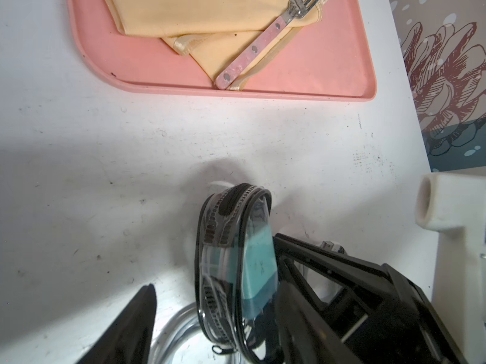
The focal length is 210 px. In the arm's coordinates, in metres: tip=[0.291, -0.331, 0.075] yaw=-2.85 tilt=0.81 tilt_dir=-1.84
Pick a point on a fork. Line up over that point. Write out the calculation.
Fork: pixel (295, 11)
Going straight down, the gripper lands at: (174, 267)
Offset right in the picture: about 0.125 m
Offset up in the picture: about 0.252 m
Picture right, in the arm's axes = (cos(yaw), sin(yaw)) = (cos(-2.85), sin(-2.85)) = (-0.958, -0.287)
Picture up, in the arm's axes = (-sin(yaw), cos(yaw)) = (0.287, -0.958)
Move = offset right * picture right + offset up * picture up = 0.125 * (-0.958, -0.287) + 0.252 * (0.287, -0.958) = (-0.047, -0.277) m
New position = tip + move = (0.291, -0.331) + (-0.047, -0.277) = (0.244, -0.608) m
Distance to move = sqrt((-0.047)^2 + (-0.277)^2) = 0.281 m
Lined up to begin with (within 0.02 m)? 0.281 >= 0.02, so no
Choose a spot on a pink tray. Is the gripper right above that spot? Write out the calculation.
Pink tray: pixel (323, 66)
Going straight down, the gripper lands at: (174, 267)
Offset right in the picture: about 0.186 m
Offset up in the picture: about 0.216 m
Picture right, in the arm's axes = (cos(yaw), sin(yaw)) = (cos(-2.85), sin(-2.85)) = (-0.958, -0.287)
Picture up, in the arm's axes = (-sin(yaw), cos(yaw)) = (0.287, -0.958)
Move = offset right * picture right + offset up * picture up = 0.186 * (-0.958, -0.287) + 0.216 * (0.287, -0.958) = (-0.116, -0.260) m
New position = tip + move = (0.291, -0.331) + (-0.116, -0.260) = (0.175, -0.591) m
Distance to move = sqrt((-0.116)^2 + (-0.260)^2) = 0.285 m
Lined up (within 0.02 m)? 0.285 >= 0.02, so no
